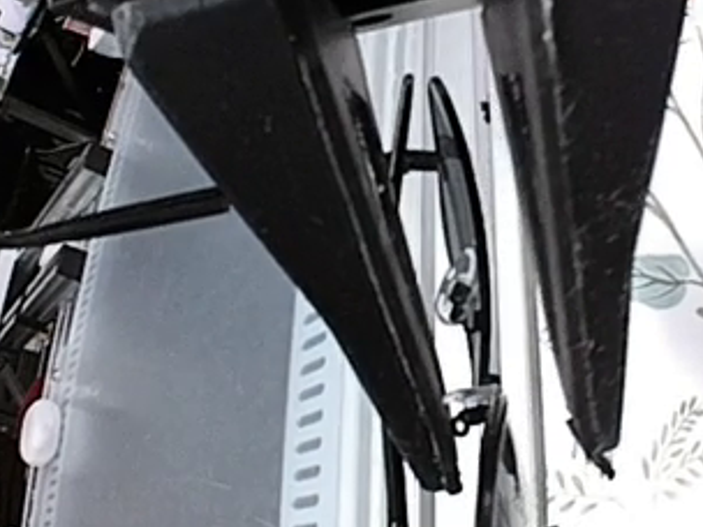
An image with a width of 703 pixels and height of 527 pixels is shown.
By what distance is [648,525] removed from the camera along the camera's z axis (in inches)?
6.84

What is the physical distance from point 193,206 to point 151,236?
74 millimetres

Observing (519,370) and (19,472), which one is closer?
(519,370)

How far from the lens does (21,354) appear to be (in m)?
0.88

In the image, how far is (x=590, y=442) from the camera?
0.362 feet

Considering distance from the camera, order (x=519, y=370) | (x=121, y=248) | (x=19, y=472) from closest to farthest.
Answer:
(x=519, y=370)
(x=121, y=248)
(x=19, y=472)

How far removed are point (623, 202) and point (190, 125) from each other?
5.2 cm

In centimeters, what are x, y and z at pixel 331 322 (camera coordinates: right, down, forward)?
(-0.2, 0.7, 9.9)

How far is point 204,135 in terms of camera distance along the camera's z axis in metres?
0.09

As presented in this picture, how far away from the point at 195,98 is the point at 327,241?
2.3 cm

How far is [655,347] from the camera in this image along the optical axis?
18.9 centimetres

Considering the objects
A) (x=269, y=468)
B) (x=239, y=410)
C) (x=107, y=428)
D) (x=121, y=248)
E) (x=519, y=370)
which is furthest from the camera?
(x=121, y=248)

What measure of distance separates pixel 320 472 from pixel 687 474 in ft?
0.49

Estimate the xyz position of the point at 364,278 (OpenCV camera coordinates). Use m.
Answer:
(0.002, 0.002, 0.096)

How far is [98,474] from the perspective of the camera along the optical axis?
0.49 metres

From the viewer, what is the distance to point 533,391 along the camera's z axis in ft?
0.71

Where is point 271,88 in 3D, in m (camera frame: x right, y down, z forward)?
(-0.009, -0.019, 0.085)

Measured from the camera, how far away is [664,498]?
17.3cm

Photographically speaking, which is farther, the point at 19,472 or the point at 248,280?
the point at 19,472

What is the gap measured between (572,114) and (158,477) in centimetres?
37.6

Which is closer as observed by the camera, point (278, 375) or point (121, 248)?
point (278, 375)

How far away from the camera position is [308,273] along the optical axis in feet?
0.32

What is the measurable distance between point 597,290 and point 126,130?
2.271ft
